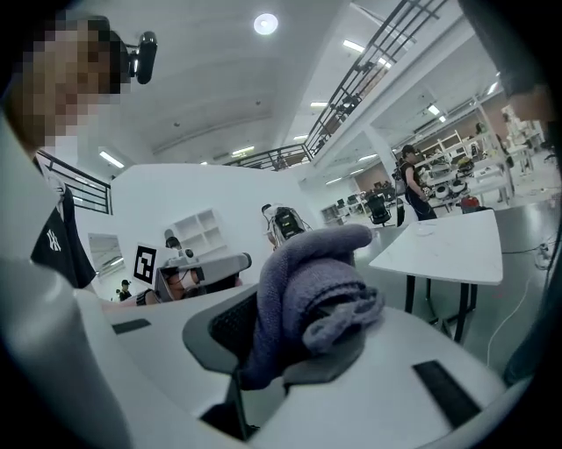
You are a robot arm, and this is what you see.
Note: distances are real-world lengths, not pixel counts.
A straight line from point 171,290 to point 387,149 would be 3.5m long.
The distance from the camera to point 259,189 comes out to 2.6m.
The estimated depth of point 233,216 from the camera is 2.3m.
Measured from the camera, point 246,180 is 2.5m away.
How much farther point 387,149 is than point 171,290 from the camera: 1.9m.
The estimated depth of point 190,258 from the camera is 0.2m.
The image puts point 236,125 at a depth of 5.1m.
